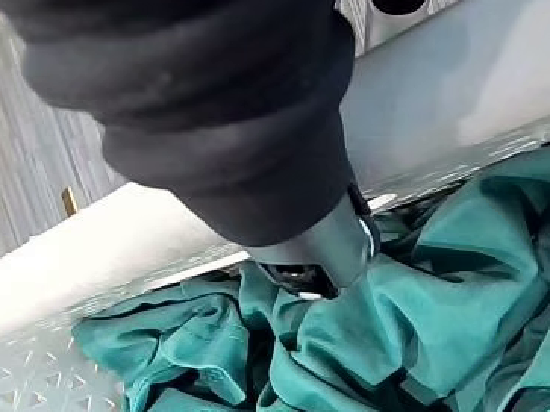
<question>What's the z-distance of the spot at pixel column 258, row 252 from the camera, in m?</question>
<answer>The spot at pixel column 258, row 252 sits about 0.077 meters away.</answer>
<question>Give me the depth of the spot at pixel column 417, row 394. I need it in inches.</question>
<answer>Roughly 6.1 inches from the viewpoint.</answer>
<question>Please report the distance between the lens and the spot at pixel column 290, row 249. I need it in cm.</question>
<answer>I'd estimate 7.7 centimeters.</answer>
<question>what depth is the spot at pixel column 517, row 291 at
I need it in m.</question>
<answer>Roughly 0.128 meters from the viewpoint.</answer>
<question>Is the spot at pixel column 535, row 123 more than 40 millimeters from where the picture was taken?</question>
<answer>Yes.</answer>
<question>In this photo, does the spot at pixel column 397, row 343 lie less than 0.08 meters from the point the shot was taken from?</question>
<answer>No.</answer>
